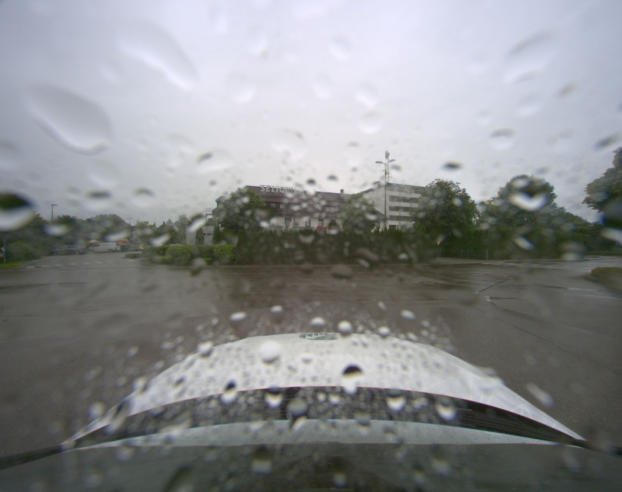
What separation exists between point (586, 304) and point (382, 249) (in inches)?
554

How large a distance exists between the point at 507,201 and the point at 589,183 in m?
27.1

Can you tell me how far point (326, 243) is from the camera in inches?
779

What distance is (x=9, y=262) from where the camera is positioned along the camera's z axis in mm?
22052

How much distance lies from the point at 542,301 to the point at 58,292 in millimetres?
16204

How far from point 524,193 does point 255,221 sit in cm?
3505

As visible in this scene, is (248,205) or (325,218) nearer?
(248,205)

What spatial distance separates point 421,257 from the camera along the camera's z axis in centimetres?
1997

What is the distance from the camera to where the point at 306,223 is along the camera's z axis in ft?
152

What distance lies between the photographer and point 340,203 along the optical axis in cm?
4762

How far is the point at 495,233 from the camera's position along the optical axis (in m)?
21.8

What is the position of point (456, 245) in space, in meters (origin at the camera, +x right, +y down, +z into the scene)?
(14.84, 0.10, 24.48)

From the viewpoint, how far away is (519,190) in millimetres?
31327

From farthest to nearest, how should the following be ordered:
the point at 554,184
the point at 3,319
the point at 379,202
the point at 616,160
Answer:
1. the point at 379,202
2. the point at 554,184
3. the point at 616,160
4. the point at 3,319

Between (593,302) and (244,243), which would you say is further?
(244,243)

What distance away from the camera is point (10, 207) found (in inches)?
834

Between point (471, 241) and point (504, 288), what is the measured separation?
670 inches

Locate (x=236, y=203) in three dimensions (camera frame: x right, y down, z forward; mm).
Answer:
(-8257, -4221, 24497)

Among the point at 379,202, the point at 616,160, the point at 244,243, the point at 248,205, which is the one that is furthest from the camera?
the point at 379,202

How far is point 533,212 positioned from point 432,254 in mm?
22066

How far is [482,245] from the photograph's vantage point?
2195cm

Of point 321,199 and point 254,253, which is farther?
point 321,199

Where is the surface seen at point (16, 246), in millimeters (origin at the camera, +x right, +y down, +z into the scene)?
(-31651, 172, 24629)
